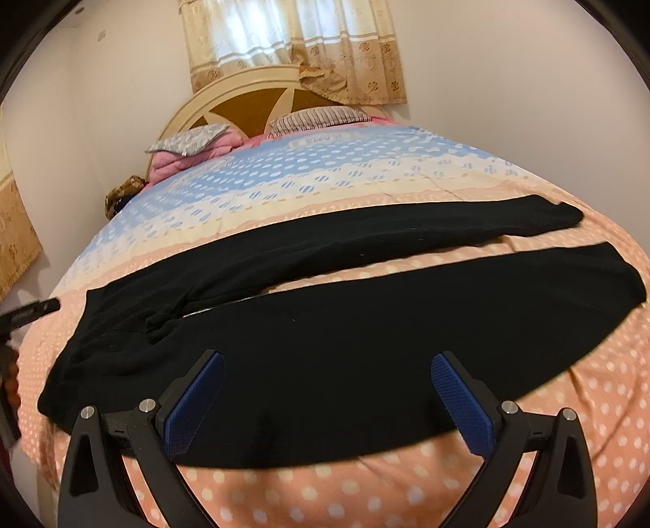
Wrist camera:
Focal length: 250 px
- camera proximity point (346, 325) vs point (410, 252): point (346, 325)
- Euclidean distance point (175, 273) to point (519, 396): 372 millimetres
- point (172, 234) to point (153, 259) depth separation: 61 millimetres
- point (293, 181) z-depth: 532 millimetres
- distance camera to point (175, 273): 279 millimetres
